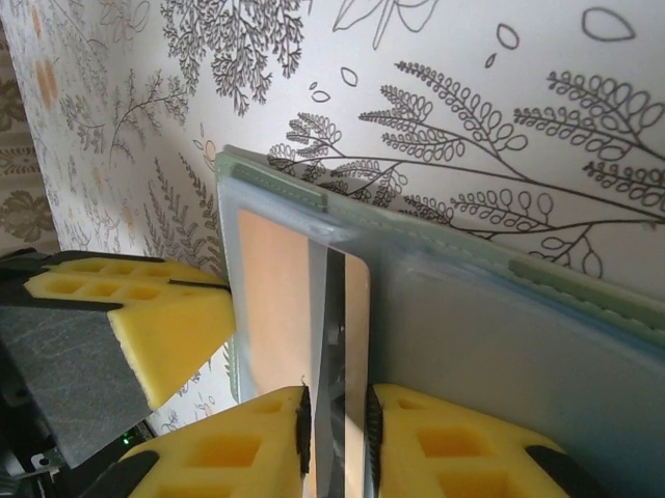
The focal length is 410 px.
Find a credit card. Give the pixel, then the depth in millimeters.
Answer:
(281, 301), 119 millimeters

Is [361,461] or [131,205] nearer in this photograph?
[361,461]

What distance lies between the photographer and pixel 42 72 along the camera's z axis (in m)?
0.33

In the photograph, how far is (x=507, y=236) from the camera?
69 millimetres

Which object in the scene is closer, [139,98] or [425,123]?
[425,123]

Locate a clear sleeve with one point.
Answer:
[499, 342]

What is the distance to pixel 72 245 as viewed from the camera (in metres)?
0.42

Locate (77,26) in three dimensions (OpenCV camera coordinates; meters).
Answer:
(-0.144, -0.124, 0.224)

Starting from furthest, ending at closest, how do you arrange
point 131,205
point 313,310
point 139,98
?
point 131,205, point 139,98, point 313,310

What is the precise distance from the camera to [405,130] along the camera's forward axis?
7.9 cm

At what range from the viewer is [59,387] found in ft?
0.39

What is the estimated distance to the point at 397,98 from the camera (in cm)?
7.9

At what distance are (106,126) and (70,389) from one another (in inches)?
6.42

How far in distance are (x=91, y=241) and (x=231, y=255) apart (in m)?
0.26

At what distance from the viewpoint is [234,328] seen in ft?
0.48

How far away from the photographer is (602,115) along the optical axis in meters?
0.06

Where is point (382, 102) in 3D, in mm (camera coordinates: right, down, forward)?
(10, -30, 82)

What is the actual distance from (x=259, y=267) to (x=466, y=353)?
71 mm

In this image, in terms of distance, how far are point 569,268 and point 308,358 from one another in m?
0.07
